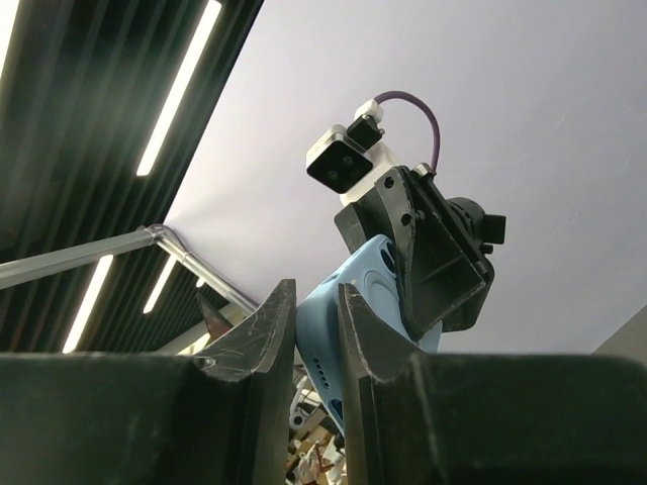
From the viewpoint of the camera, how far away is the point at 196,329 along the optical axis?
4.91m

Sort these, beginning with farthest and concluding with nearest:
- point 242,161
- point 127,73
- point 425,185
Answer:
point 127,73
point 242,161
point 425,185

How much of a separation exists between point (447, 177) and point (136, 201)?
272.8 cm

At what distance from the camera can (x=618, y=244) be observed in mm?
721

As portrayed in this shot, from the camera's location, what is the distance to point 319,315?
0.470 feet

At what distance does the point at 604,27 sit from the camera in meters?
0.66

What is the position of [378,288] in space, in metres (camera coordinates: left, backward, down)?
(-0.028, -0.210, 0.025)

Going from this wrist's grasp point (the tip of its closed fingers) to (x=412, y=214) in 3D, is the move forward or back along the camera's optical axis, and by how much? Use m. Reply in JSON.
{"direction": "forward", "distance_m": 0.109}

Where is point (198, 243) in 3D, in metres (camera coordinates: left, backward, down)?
(0.330, -1.032, 0.002)

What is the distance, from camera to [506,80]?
28.29 inches

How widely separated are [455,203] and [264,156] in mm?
635

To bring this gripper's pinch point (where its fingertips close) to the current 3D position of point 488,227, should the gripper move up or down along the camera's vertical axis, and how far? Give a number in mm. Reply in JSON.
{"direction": "up", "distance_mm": 31}

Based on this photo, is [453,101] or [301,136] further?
[301,136]

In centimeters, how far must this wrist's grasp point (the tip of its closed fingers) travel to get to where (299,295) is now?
82.7

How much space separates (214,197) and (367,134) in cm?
73.8

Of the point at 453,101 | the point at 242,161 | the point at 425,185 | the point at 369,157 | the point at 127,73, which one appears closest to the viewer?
the point at 425,185

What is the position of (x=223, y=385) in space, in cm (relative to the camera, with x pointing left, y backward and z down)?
(1.1, -4.4, 1.6)

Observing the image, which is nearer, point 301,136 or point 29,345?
point 301,136

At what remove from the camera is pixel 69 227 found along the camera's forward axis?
2.59 metres

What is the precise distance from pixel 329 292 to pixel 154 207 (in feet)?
10.80

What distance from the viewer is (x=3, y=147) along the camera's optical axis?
193.1 centimetres

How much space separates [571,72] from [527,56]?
8.0 cm

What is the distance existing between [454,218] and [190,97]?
275.3 cm

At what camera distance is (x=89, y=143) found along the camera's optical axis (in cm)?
229.8

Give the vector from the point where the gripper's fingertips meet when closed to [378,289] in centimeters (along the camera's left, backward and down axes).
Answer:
(-3.1, -6.0, 0.7)

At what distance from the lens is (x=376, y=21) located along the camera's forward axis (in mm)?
760

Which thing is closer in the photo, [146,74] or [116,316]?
[146,74]
